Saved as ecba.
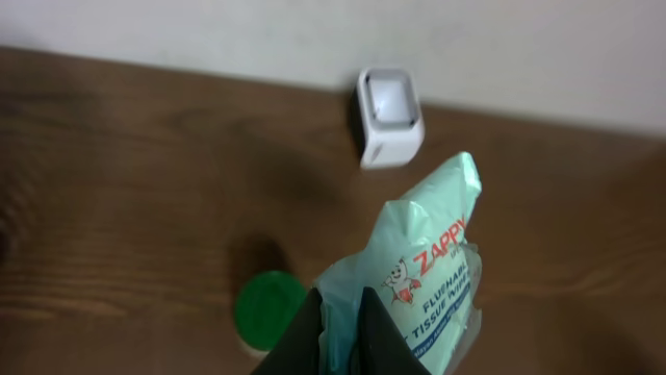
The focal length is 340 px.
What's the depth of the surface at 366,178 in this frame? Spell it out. five hundred one millimetres
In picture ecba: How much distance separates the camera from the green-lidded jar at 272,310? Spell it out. two hundred ninety-four millimetres
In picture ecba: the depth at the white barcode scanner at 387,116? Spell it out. four hundred eighty-six millimetres
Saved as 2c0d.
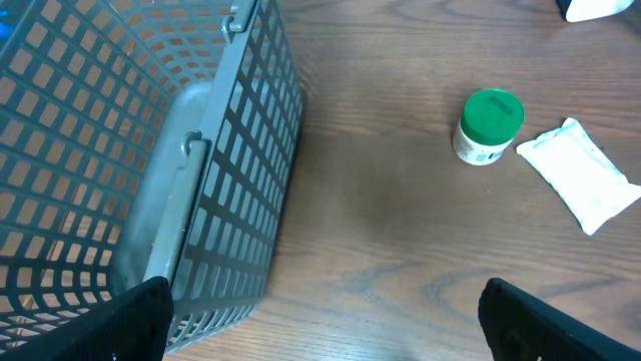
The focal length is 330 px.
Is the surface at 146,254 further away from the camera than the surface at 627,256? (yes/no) yes
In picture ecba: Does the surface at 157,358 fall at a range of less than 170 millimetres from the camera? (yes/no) no
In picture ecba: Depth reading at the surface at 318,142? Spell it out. five hundred twelve millimetres
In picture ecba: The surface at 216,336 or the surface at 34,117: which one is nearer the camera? the surface at 216,336
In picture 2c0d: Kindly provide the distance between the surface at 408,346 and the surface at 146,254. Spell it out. three hundred seventy-two millimetres
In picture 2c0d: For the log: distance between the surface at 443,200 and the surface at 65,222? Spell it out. four hundred sixty-five millimetres
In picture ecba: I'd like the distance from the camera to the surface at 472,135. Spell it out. six hundred twenty-one millimetres
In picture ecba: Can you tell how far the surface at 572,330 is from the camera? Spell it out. four hundred sixty-five millimetres
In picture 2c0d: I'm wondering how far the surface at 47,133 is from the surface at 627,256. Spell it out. six hundred sixty millimetres
